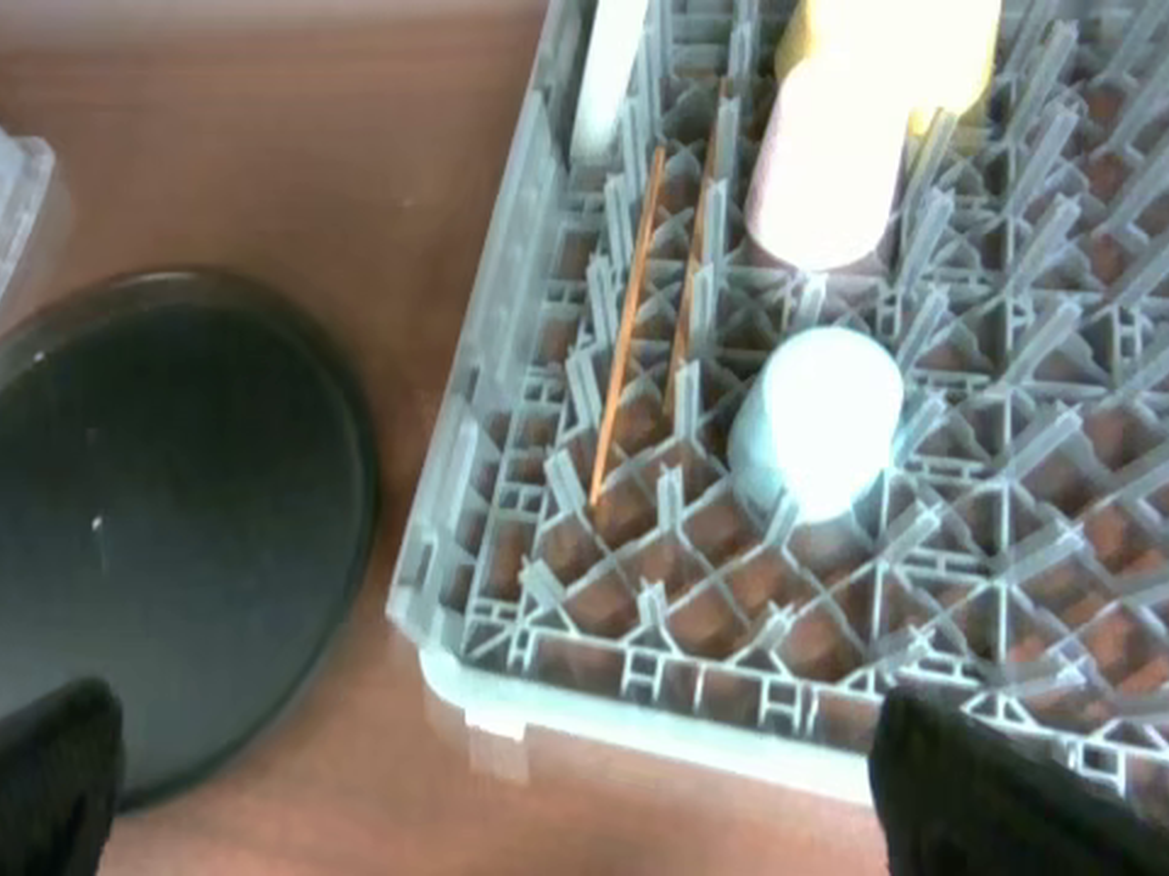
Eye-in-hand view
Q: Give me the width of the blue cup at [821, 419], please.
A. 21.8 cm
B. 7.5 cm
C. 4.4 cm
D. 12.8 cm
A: B.
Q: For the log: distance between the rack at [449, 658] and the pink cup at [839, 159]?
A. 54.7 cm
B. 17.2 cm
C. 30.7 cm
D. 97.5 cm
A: C.
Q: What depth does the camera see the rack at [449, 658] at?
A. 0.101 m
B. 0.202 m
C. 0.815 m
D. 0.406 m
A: D.
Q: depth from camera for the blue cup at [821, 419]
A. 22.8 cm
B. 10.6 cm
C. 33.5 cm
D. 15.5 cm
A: C.
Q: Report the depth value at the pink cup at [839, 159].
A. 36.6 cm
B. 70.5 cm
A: A.
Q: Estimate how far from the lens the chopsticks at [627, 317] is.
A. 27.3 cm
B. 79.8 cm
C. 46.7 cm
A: C.
